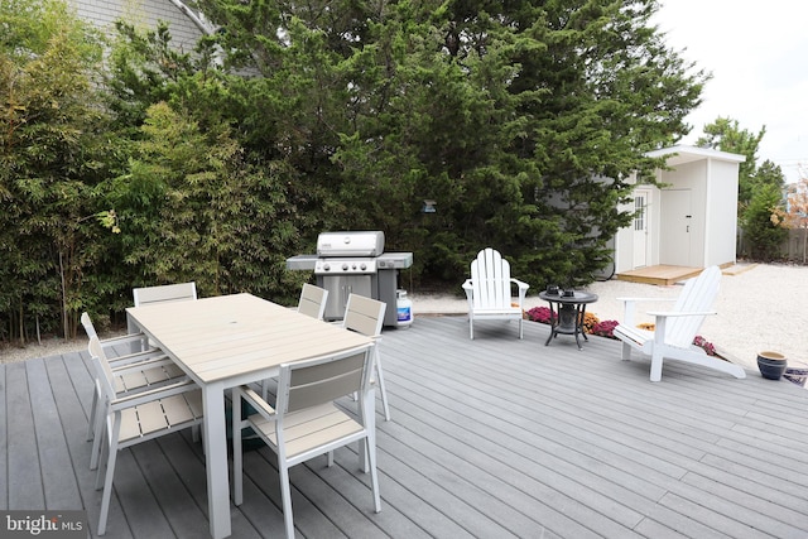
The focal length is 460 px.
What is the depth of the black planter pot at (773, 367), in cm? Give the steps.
Endpoints: (756, 363), (787, 363)
Actual size ≈ 22.6 cm
Apparent size = 787 - 756 = 31 px
Depth = focal length · actual size / apparent size = 460 · 22.6 / 31 = 335.4 cm
